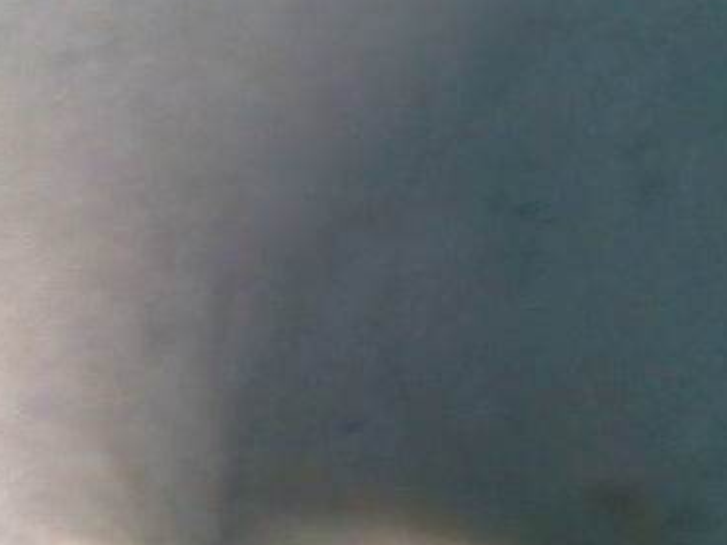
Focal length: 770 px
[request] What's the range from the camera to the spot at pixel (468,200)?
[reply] about 8cm
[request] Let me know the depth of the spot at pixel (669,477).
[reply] about 8cm
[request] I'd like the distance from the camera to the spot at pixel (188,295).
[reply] about 9cm
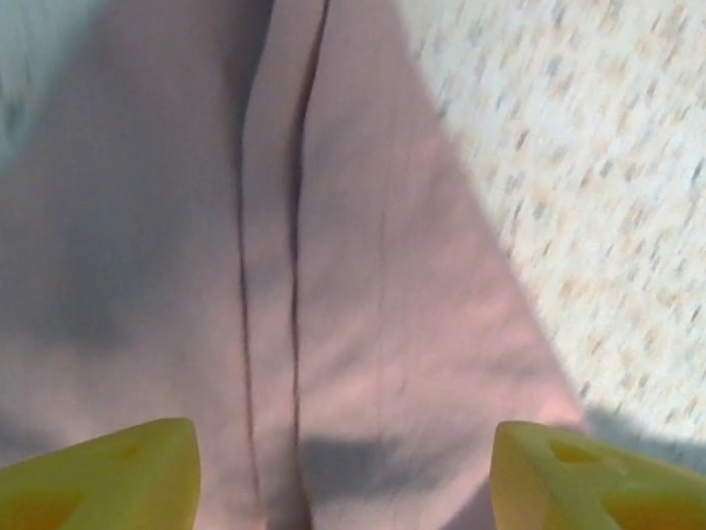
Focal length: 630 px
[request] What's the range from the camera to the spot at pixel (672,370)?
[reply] about 18cm
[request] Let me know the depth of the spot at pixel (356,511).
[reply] about 14cm
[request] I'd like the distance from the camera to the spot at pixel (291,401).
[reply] about 14cm
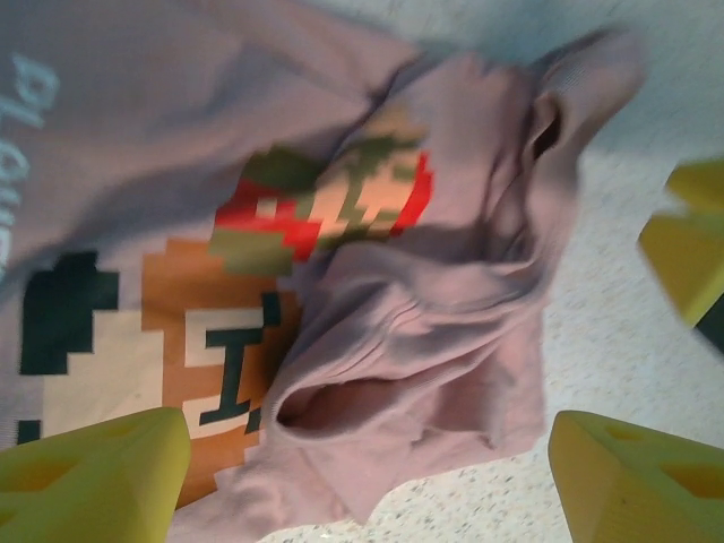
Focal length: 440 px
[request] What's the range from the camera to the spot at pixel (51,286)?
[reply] about 14cm
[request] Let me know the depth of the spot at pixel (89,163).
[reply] about 17cm
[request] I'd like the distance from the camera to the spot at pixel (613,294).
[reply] about 33cm
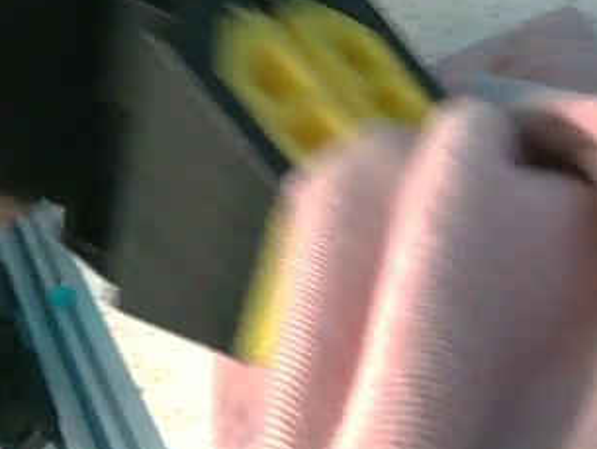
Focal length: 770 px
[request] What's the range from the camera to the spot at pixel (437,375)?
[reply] about 6cm
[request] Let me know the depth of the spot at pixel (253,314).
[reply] about 12cm
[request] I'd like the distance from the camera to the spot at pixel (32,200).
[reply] about 15cm
